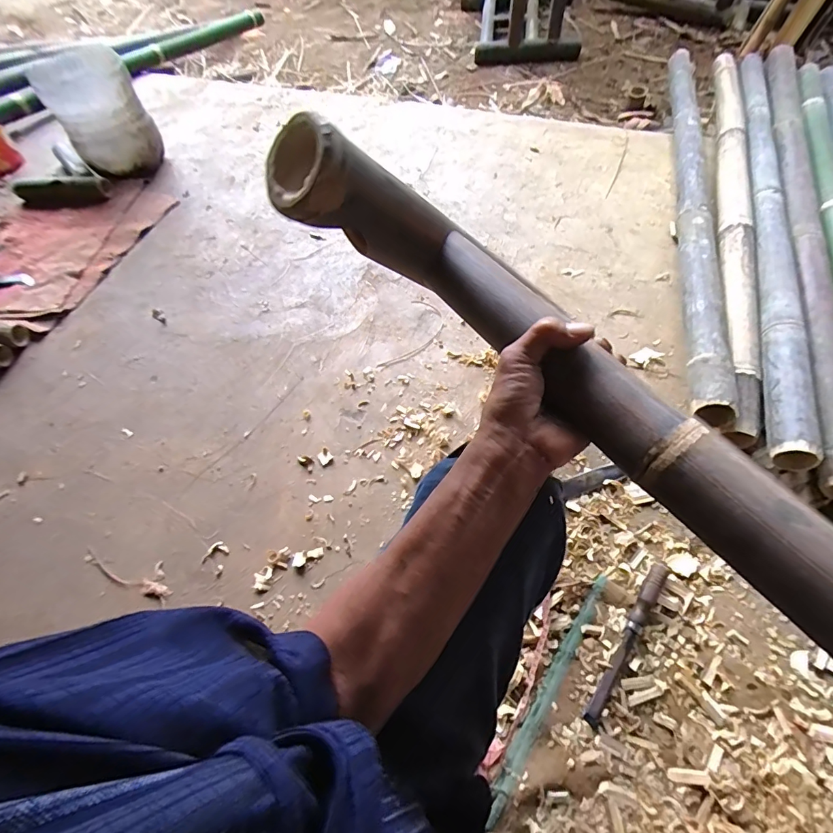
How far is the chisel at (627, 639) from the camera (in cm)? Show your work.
Edges: (662, 564), (590, 725)
Physical size: about 25.7 cm
Size in pixels = sqrt((662 - 590)^2 + (725 - 564)^2) = 176 px
Focal length: about 440 px
Depth = focal length * physical size / size in pixels = 440 * 25.7 / 176 = 64.2 cm
